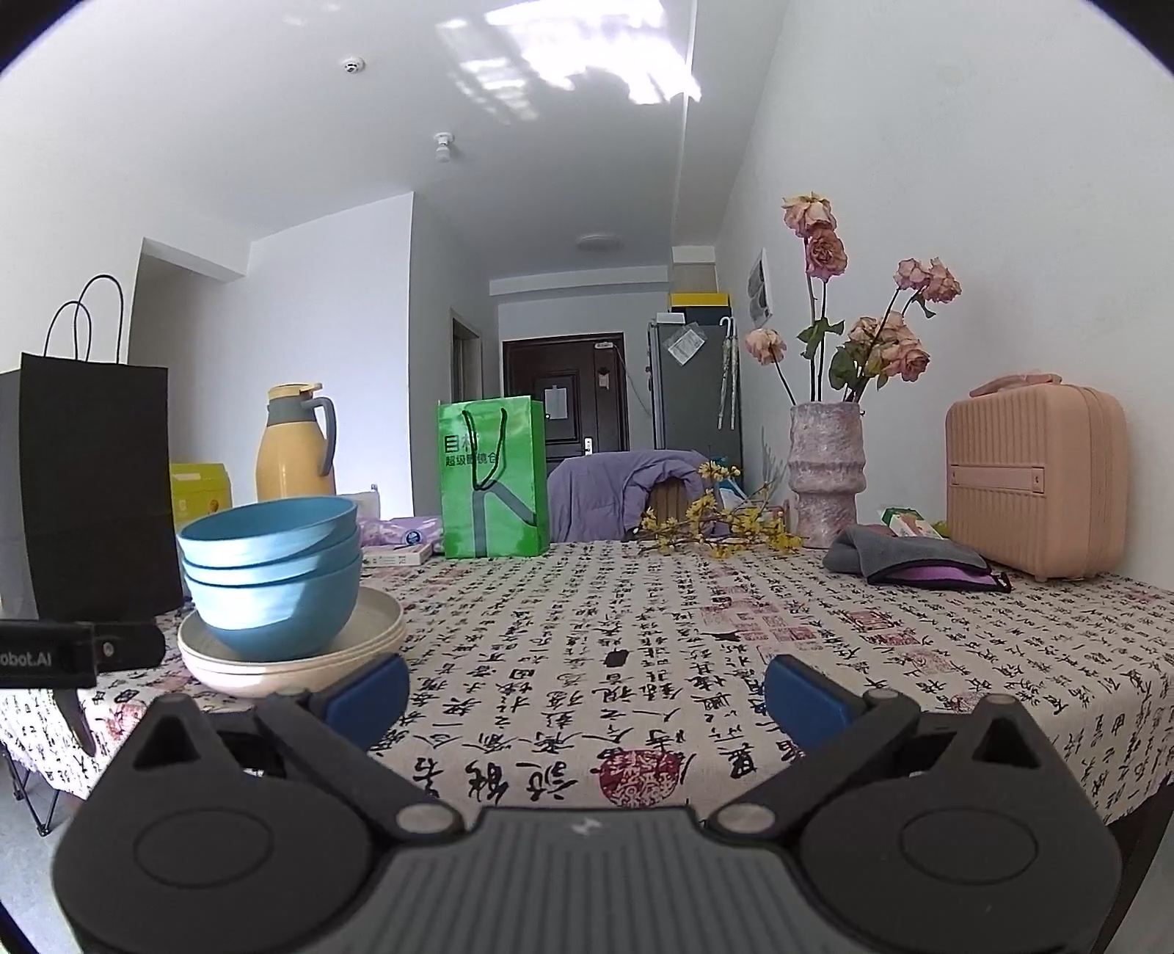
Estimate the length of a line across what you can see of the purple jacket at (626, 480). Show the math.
Actual size ≈ 24.0 cm
Edges: (625, 451), (629, 530)
Size in pixels = √((629 − 625)² + (530 − 451)²) = 79 px
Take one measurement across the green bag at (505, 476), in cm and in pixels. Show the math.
Actual size ≈ 18.6 cm
Edges: (440, 480), (545, 475)
Size in pixels = √((545 − 440)² + (480 − 475)²) = 105 px
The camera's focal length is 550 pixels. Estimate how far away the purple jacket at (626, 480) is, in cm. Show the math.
Distance = focal length × actual size / size in pixels = 550 × 24.0 / 79 = 167.1 cm
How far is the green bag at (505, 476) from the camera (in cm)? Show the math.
Distance = focal length × actual size / size in pixels = 550 × 18.6 / 105 = 97.4 cm
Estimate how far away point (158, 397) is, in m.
0.544
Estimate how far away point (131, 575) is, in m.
0.498
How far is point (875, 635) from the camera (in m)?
0.415
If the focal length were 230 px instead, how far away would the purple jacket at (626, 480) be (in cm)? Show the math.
Distance = focal length × actual size / size in pixels = 230 × 24.0 / 79 = 69.9 cm
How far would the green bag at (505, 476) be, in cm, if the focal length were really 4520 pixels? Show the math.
Distance = focal length × actual size / size in pixels = 4520 × 18.6 / 105 = 800.7 cm
